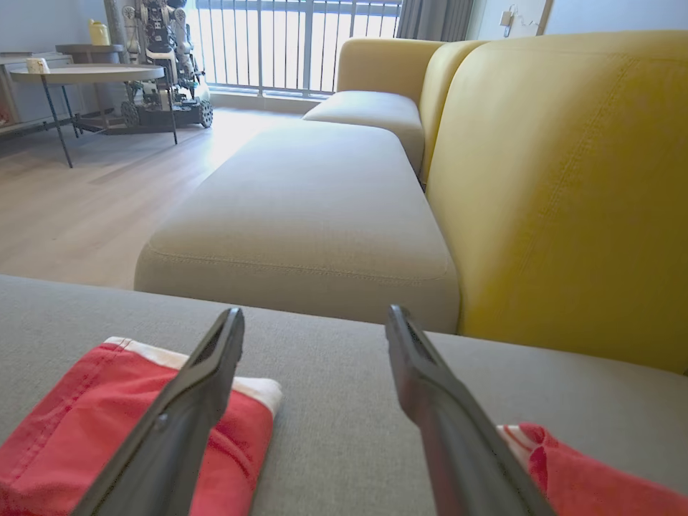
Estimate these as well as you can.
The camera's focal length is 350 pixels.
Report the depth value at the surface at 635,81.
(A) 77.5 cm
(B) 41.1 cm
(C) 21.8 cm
B

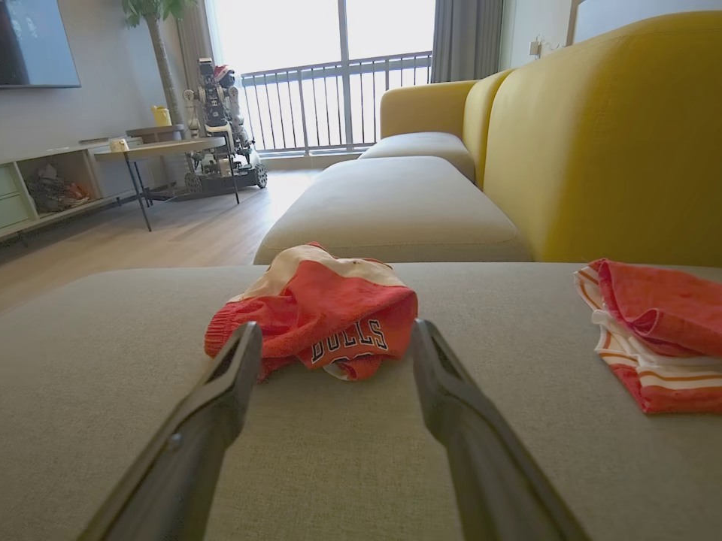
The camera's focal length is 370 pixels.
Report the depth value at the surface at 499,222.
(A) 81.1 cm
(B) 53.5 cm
A

